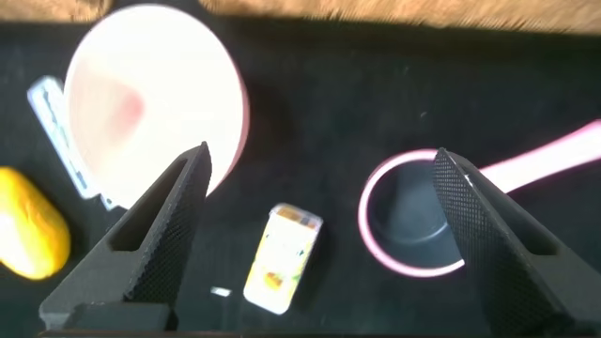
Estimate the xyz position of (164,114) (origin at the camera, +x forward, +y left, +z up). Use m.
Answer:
(0.284, 0.125, 0.054)

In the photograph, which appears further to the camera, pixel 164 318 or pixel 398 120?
pixel 398 120

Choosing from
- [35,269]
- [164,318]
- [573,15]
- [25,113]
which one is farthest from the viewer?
[25,113]

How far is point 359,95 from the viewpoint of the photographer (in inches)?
10.34

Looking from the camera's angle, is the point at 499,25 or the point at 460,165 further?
the point at 499,25

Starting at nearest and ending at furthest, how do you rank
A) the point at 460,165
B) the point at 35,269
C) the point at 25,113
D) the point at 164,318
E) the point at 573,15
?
the point at 164,318 → the point at 460,165 → the point at 573,15 → the point at 35,269 → the point at 25,113

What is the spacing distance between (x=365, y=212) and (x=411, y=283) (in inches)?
4.07

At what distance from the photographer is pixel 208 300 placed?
1.034 feet

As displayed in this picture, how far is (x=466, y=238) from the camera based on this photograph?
0.102m

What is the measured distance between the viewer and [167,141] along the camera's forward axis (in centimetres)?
28.7

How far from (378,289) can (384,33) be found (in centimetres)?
22.5

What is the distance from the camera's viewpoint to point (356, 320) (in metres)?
0.286

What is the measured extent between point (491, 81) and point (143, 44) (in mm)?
275

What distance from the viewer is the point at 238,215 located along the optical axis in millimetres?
298

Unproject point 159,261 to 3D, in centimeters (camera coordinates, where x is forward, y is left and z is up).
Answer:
(8.2, 3.7, -2.4)

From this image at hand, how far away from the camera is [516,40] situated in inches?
9.24

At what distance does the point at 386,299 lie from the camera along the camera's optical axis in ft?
0.913

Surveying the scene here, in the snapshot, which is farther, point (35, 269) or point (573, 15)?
point (35, 269)

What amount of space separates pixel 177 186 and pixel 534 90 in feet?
0.891

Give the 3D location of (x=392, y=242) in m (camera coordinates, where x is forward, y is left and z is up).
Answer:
(0.271, -0.083, -0.063)

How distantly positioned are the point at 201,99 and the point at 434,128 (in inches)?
8.07

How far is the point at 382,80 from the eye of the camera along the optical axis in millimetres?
257

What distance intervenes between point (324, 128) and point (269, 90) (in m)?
0.060
